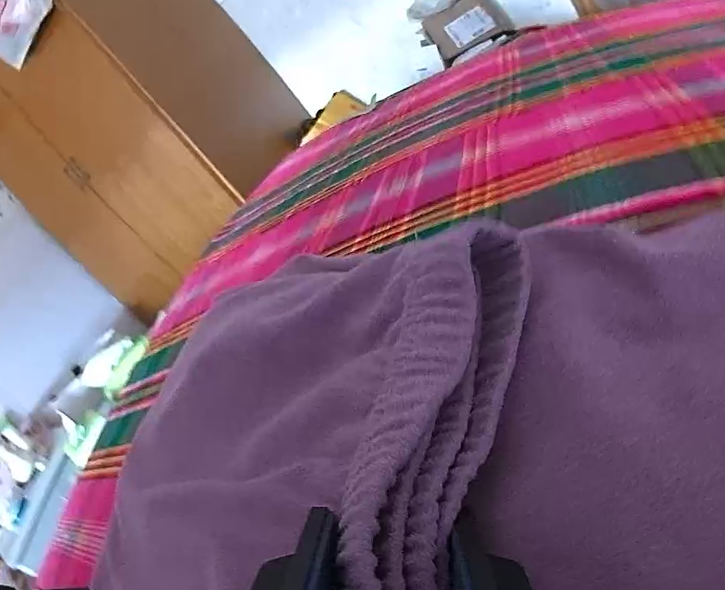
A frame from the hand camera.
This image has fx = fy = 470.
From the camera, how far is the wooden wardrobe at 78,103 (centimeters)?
I'd say 107.0 centimeters.
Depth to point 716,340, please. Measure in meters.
About 0.101 meters.
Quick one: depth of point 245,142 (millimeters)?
Maybe 1296 millimeters.
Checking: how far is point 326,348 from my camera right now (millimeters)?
Around 174 millimeters.
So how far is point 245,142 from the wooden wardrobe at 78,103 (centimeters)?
Straight line: 51.6 centimeters.
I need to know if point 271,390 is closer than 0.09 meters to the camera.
no
